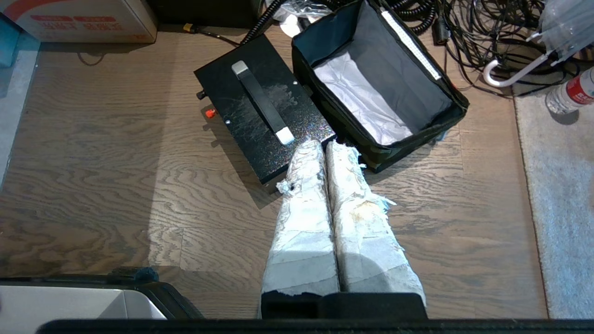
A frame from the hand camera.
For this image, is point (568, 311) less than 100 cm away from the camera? Yep
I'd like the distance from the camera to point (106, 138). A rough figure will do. About 72 cm
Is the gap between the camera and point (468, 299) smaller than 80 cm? Yep
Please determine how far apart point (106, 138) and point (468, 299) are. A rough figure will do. About 90 cm
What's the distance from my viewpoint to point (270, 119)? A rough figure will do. About 55 cm
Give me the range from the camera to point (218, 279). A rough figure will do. About 64 cm
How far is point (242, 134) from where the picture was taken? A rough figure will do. About 56 cm
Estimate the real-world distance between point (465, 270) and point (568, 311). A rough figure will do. About 25 cm
